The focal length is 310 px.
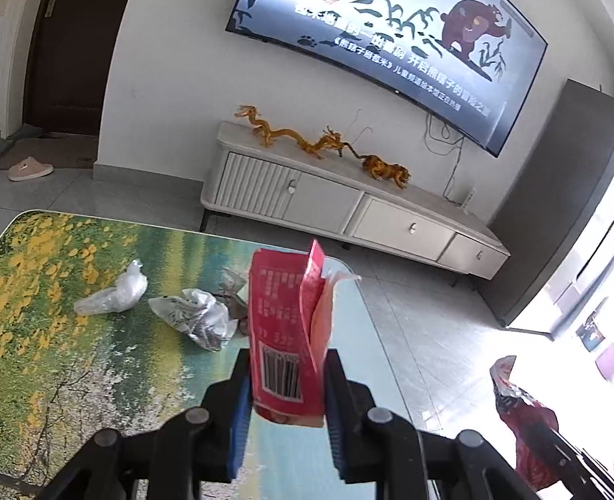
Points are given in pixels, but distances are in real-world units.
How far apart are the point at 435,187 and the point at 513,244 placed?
0.70m

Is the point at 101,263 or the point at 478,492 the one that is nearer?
the point at 478,492

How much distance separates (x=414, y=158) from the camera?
1.54m

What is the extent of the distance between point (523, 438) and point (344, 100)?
1.39 metres

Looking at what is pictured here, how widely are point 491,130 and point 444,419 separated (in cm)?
146.3

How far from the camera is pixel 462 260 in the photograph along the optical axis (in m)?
1.64

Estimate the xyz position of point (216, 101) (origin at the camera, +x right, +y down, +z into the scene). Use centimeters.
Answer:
(-37.9, -65.4, 118.4)

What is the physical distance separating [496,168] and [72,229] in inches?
82.92

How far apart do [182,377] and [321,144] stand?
120.9 centimetres

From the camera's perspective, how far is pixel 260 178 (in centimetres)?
115.4

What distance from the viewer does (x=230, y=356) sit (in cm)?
31.1

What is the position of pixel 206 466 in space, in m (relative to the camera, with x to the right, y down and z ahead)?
(-0.024, 0.053, 0.059)

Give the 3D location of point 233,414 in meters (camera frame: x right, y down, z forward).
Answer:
(-0.020, 0.046, 0.076)

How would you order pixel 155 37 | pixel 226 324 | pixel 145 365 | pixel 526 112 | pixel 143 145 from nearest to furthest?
pixel 145 365 → pixel 226 324 → pixel 155 37 → pixel 143 145 → pixel 526 112

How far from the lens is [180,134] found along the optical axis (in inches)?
48.99

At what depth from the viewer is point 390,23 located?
1024mm

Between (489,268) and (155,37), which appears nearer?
(155,37)

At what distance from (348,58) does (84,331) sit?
131.1 cm

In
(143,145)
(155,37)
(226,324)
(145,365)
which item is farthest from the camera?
(143,145)

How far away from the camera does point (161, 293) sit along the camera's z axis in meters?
0.34

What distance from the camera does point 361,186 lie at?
4.130ft

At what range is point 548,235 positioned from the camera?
1.46 m

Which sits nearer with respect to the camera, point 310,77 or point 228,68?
point 228,68
